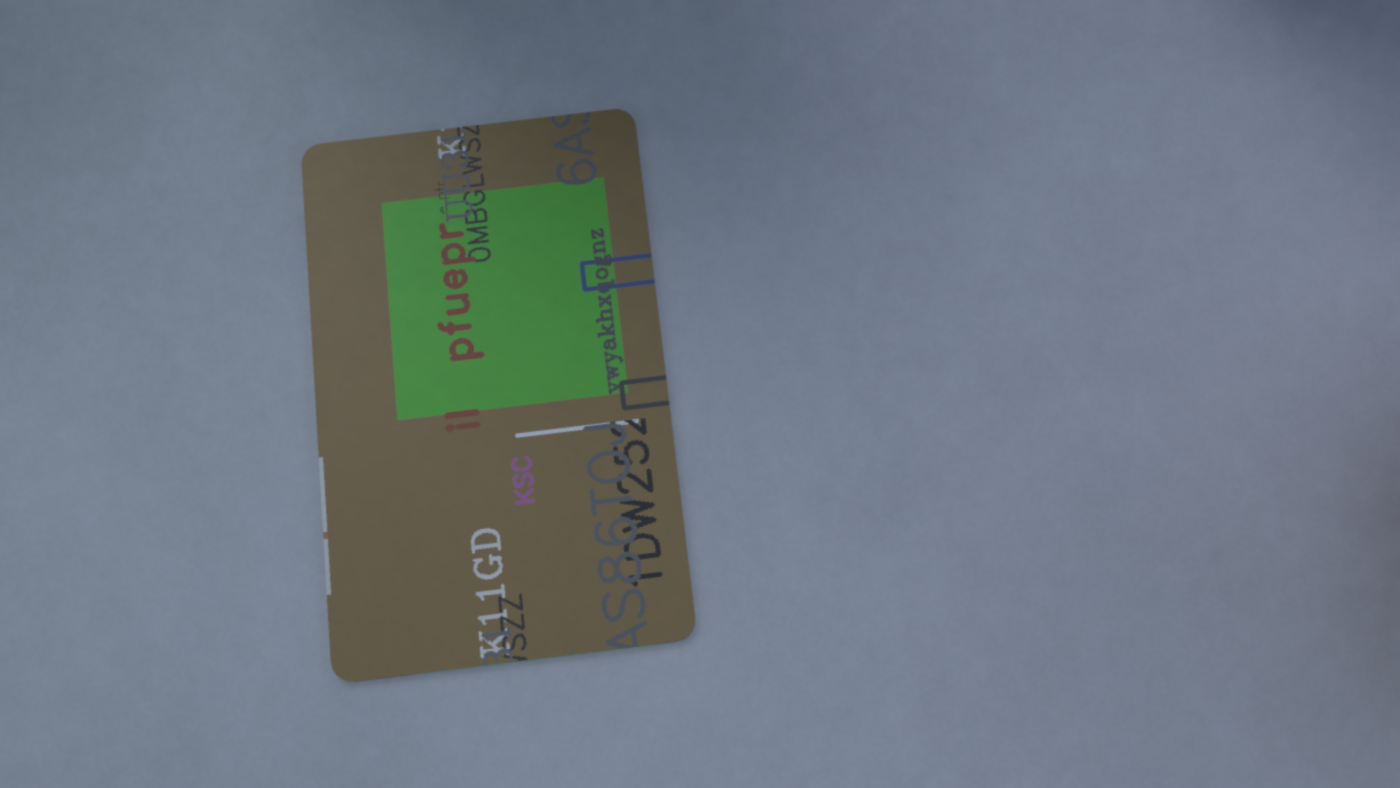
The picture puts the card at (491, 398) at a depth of 23 centimetres.
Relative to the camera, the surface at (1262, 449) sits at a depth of 23 centimetres.
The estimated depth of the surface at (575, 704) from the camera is 22 centimetres.
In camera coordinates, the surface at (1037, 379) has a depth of 23 centimetres.
